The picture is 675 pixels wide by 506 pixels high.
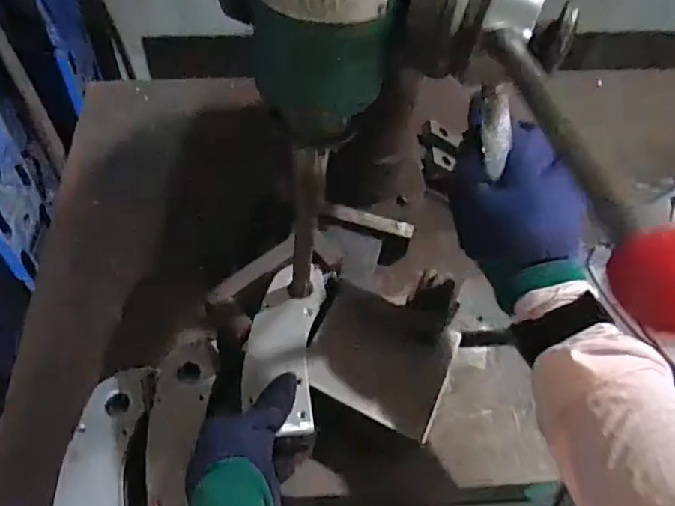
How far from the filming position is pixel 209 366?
568mm

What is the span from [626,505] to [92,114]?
806mm

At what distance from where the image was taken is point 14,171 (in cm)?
85.3

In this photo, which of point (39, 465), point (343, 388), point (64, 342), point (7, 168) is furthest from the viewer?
point (7, 168)

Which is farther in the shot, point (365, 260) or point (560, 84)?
point (560, 84)

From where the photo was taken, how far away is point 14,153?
851mm

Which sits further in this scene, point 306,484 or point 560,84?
point 560,84

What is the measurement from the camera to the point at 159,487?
0.520m

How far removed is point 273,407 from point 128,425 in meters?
0.167

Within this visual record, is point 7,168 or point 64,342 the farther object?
point 7,168

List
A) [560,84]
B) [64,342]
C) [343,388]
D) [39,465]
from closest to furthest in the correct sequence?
[343,388]
[39,465]
[64,342]
[560,84]

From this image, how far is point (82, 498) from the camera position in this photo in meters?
0.504

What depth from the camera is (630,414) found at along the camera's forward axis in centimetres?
34.9

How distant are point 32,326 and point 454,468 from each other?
51.0 cm

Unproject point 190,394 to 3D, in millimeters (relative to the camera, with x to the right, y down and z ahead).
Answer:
(-150, 142, 553)

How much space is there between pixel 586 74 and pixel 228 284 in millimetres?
846

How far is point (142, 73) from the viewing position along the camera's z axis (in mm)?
1382

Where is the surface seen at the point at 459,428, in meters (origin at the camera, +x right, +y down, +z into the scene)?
(0.122, 0.177, 0.585)

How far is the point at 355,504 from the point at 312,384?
0.547 feet

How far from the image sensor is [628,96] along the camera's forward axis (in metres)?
0.988

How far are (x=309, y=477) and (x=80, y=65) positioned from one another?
981mm

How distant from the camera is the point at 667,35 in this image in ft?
5.225

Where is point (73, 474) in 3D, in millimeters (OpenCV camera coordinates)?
(-250, 208, 512)
